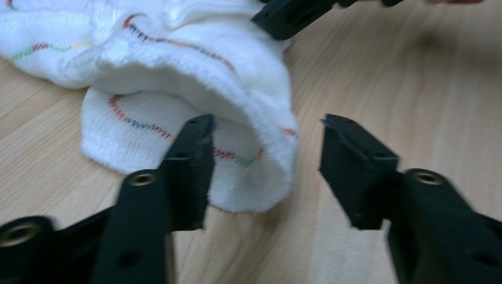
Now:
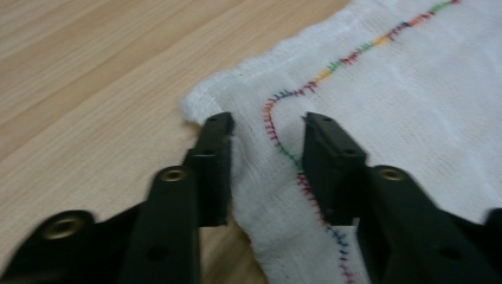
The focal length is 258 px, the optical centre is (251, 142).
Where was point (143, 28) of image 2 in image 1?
[34, 89]
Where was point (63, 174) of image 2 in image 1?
out of view
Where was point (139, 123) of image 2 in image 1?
[26, 171]
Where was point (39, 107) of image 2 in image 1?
out of view
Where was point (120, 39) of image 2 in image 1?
[10, 101]
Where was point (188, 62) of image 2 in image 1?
[75, 112]
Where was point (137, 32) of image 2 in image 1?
[28, 92]
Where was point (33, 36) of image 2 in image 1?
out of view
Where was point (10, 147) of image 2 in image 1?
out of view
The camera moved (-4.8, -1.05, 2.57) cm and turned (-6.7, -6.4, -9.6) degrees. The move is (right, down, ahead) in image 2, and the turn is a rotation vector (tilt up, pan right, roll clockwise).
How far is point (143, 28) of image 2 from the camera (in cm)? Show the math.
Match in image 1: (34, 89)
Lens distortion: small
Corrected for the turn = (34, 89) rotated by (6.7, 6.4, 9.6) degrees = (86, 30)
Shift in x = 86 - 143 = -57 px
Pixels from centre = 86 - 251 = -165 px
Depth = (focal length * move right - pixels from centre * move ahead) / shift = (258 * (-4.8) - (-165) * 2.57) / (-57) = (-1238.4 - (-424.05)) / (-57) = -814.35 / (-57) = 14.3 cm
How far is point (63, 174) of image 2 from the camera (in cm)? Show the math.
Match in image 1: out of view, so can't triangulate
Estimated depth ~ 10.4 cm
